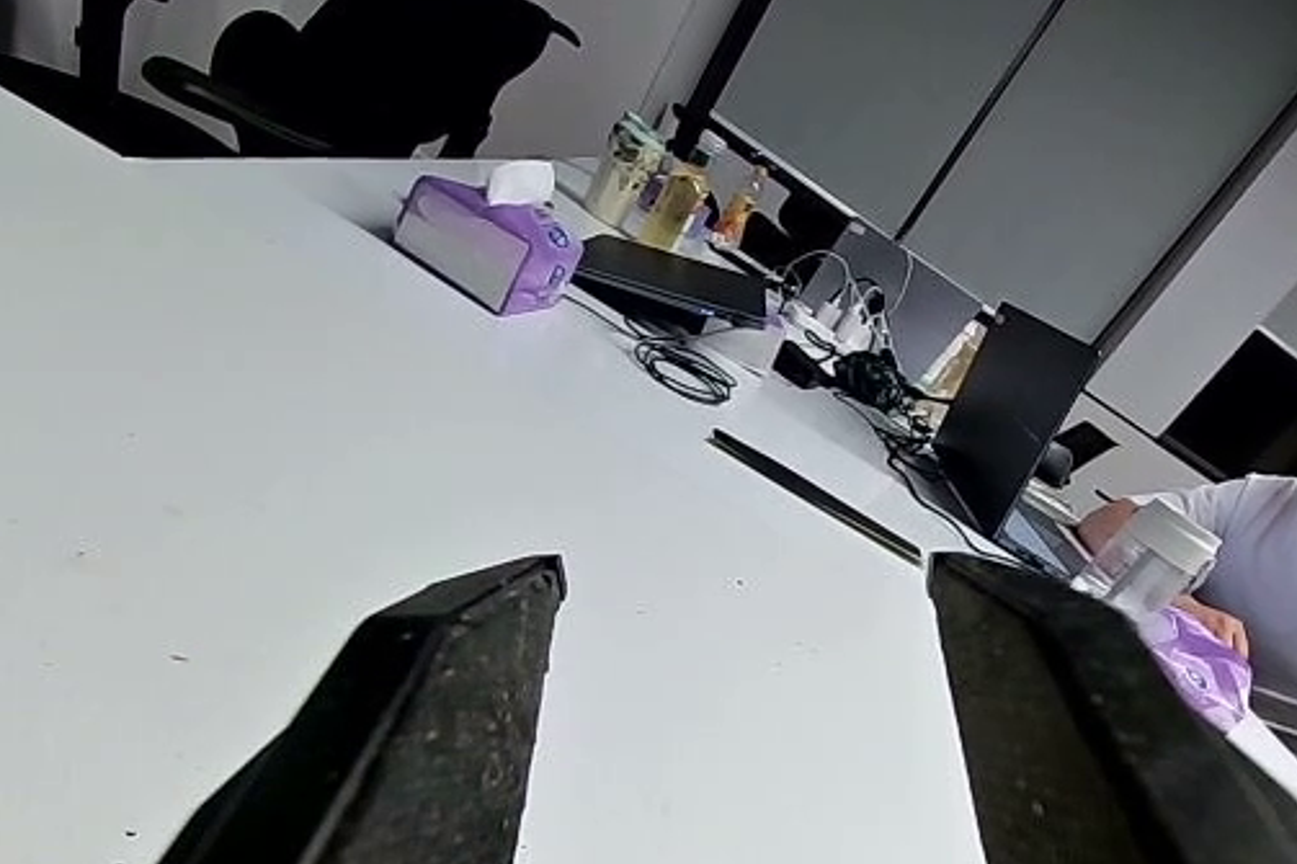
* **depth at the tissue box at (506, 254):** 54.2 centimeters.
* **breadth of the tissue box at (506, 254):** 6.8 centimeters.
